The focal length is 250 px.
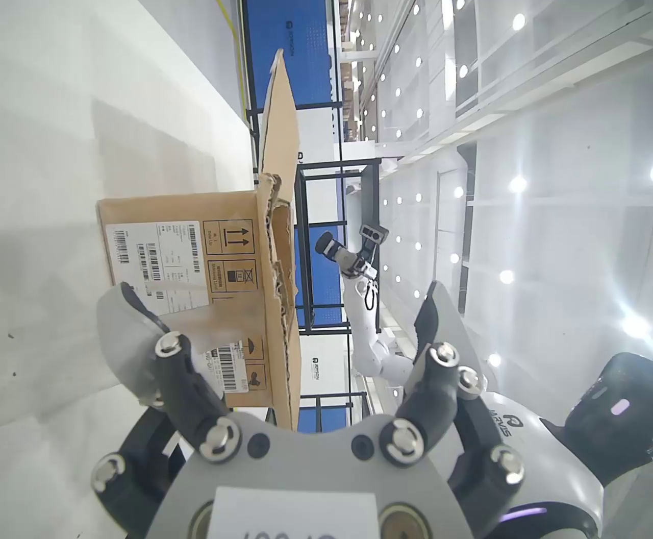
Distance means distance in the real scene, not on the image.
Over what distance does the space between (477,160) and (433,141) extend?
93.7 centimetres

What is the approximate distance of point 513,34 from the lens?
10.294 feet

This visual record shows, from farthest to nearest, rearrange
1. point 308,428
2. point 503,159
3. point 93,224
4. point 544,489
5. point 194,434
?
point 503,159, point 308,428, point 544,489, point 93,224, point 194,434

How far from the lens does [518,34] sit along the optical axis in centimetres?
312.8

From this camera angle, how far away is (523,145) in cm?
390.0

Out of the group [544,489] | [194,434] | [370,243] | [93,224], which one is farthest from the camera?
[370,243]

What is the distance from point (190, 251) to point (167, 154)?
0.207 meters

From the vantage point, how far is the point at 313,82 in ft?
9.283

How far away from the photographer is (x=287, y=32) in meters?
2.692

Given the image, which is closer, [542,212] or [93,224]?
[93,224]

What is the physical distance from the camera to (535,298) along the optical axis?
12.868 ft

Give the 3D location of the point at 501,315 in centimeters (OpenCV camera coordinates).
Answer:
(358.1, 78.5, 447.1)

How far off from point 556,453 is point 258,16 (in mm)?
4165

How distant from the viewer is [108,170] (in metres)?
0.243

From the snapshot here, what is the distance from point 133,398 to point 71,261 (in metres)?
0.161

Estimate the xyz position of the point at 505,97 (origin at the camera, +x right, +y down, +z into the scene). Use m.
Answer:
(2.937, -2.668, 3.441)

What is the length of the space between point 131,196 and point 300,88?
333.9cm

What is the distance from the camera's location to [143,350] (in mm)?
76

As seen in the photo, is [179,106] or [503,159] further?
[503,159]

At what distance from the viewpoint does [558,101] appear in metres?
3.327

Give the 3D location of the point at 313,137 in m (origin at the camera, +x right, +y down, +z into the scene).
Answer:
(0.019, -1.664, 2.937)

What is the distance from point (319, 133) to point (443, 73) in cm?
336.2

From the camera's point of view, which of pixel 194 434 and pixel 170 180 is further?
pixel 170 180
